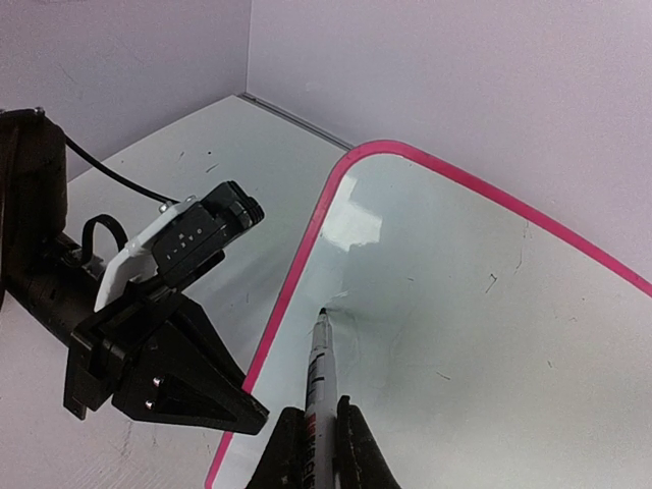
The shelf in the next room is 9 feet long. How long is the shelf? 9 feet
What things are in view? Marker, whiteboard, robot arm, gripper fingers, cable, walls
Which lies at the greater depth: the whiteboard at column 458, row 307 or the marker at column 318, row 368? the whiteboard
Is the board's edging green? No, the board's edging is pink.
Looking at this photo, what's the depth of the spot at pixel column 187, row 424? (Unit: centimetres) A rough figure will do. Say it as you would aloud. seventeen centimetres
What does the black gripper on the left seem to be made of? It seems to be made of black plastic.
